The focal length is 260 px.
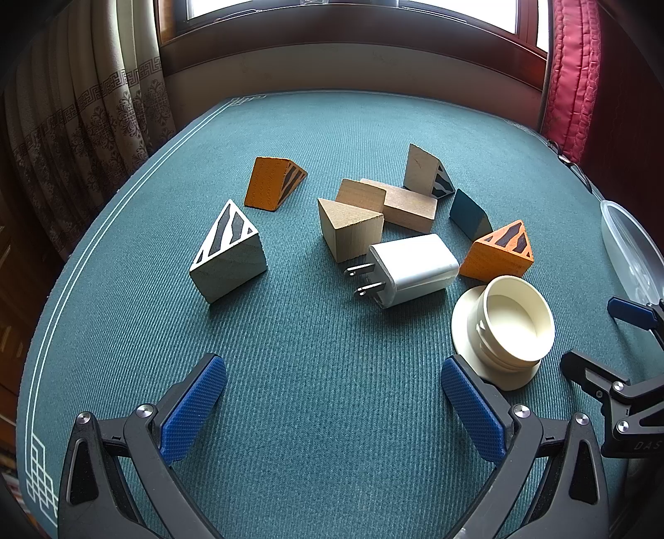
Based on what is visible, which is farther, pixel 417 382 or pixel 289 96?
pixel 289 96

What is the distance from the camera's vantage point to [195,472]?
7.7cm

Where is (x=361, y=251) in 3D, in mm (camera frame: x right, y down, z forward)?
(17, -17, 147)

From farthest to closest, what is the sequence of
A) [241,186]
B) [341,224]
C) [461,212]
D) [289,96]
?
[289,96] > [241,186] > [461,212] > [341,224]

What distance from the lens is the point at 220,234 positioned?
12.3cm

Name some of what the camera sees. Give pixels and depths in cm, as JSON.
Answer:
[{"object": "orange striped wedge", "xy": [498, 251], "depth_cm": 12.0}, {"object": "white plug adapter", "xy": [411, 268], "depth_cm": 11.8}, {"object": "green table", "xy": [311, 394], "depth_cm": 10.4}, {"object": "cream round fitting", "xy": [504, 330], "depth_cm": 11.2}, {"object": "blue block", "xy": [469, 214], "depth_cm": 15.6}, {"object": "zebra wedge", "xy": [228, 251], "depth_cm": 11.7}]

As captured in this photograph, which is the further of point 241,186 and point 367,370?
point 241,186

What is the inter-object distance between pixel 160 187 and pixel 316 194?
0.577 feet

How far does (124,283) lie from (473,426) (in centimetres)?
21.9

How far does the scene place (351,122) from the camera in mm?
301

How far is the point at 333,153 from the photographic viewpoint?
23.7cm

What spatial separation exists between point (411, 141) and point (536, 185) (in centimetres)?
17.3

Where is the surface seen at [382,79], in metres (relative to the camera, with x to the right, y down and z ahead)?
(0.119, -0.480, 0.461)

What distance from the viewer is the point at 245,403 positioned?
3.94 inches

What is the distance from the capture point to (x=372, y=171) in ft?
0.70

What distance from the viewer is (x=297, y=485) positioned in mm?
79

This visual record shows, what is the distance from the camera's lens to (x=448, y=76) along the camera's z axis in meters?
0.42

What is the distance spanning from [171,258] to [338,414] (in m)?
0.15
